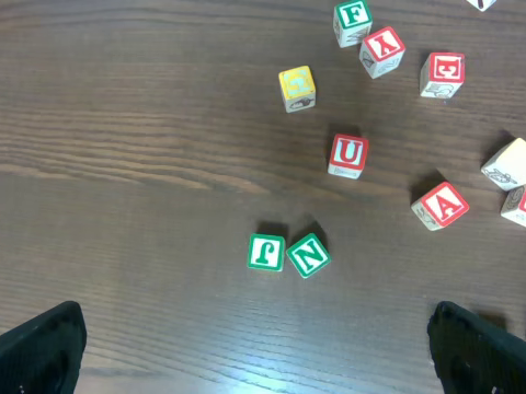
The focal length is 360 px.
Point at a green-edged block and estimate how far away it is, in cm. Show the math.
Pixel: (308, 255)
Opposite edges: (295, 265), (323, 245)
Size in the image = sqrt((323 - 295)**2 + (265 - 245)**2) = 34 px
Real size ~ 2.9 cm
Distance = focal length * real size / size in the image = 360 * 2.9 / 34 = 30.7 cm
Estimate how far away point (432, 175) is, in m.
0.336
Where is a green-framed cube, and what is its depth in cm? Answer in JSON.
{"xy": [362, 18], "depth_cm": 34.7}
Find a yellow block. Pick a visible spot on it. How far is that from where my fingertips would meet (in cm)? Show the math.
Where the fingertips would meet: at (249, 323), depth ~ 9.5 cm
Yellow block: at (296, 78), depth ~ 34.4 cm
Ahead = object depth - fingertip depth = 34.4 - 9.5 = 24.9 cm
Right of the fingertips ~ 4.3 cm
Down from the fingertips ~ -14.9 cm
Distance = sqrt(ahead**2 + right**2 + down**2) = sqrt(24.9**2 + 4.3**2 + (-14.9)**2) = 29.3 cm
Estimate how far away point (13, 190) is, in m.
0.400
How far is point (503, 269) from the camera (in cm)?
31.1
